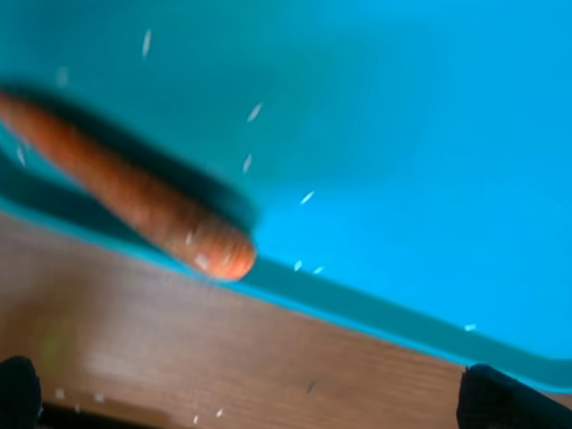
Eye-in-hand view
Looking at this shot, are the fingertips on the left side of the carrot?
no

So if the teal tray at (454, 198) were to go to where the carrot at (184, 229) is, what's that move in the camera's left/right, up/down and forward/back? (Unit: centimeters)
left 12.7 centimetres, down 1.5 centimetres and back 2.5 centimetres

